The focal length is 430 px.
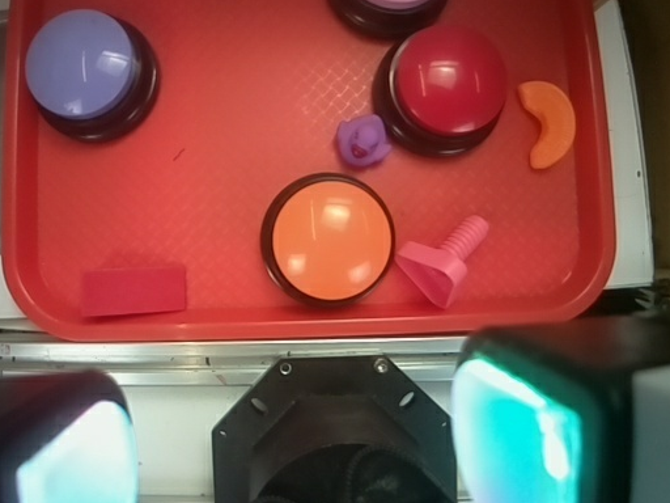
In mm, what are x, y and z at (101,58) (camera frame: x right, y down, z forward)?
(-147, -122, 253)

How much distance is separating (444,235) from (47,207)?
274 mm

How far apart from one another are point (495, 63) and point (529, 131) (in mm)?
60

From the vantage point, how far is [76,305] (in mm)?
277

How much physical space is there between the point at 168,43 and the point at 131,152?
0.081 m

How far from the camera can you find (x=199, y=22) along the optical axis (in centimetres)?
29.0

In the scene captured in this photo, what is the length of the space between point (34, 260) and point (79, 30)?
0.507 ft

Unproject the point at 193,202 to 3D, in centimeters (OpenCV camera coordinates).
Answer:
(-9.6, -3.3, 28.6)

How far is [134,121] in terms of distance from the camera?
0.277m

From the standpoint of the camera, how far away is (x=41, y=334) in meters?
0.275

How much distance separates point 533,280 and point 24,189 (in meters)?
0.354

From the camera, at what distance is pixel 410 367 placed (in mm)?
289

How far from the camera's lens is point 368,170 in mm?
297

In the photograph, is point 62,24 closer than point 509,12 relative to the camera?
Yes

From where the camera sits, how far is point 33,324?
0.275 metres

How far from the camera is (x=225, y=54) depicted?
0.291 meters

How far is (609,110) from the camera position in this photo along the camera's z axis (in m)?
0.319

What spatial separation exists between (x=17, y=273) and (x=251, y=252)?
0.156 metres

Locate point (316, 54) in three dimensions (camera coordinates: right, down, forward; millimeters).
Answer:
(-13, -137, 296)
